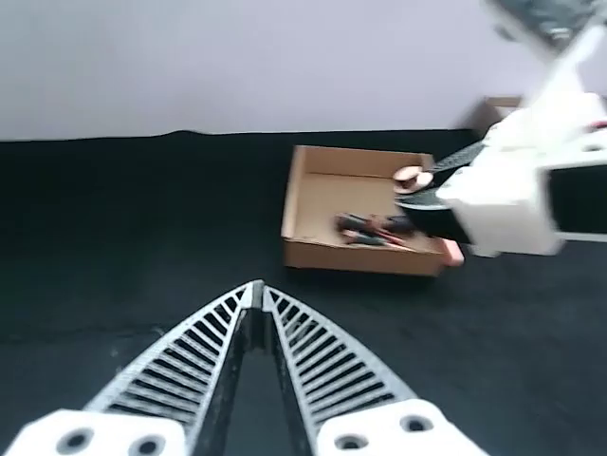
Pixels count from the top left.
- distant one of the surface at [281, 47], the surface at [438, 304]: the surface at [281, 47]
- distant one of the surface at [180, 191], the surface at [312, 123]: the surface at [312, 123]
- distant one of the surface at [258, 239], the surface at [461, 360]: the surface at [258, 239]
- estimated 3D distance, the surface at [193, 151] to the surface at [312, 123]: 168 millimeters
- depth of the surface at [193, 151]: 540 millimeters
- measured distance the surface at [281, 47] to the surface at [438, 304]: 346 millimeters
